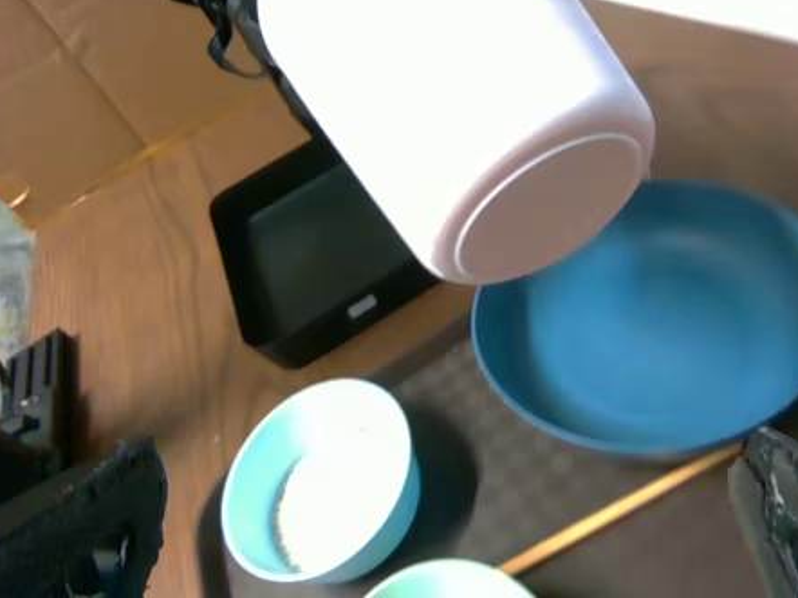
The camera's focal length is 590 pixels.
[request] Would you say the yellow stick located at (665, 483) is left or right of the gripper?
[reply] I'd say right.
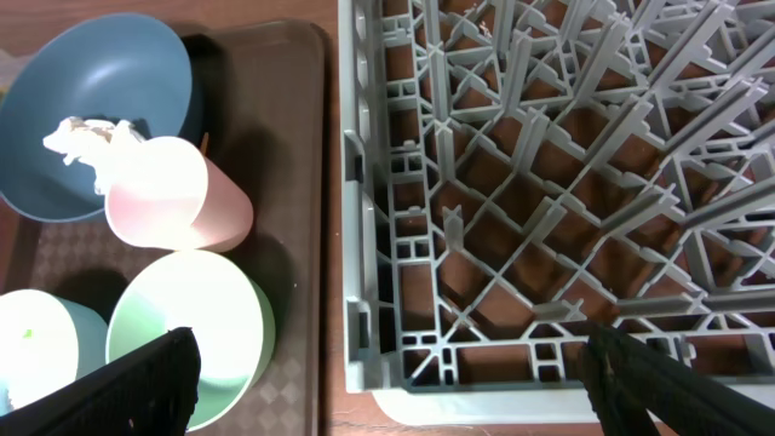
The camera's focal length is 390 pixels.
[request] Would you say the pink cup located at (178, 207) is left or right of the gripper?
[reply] I'd say left.
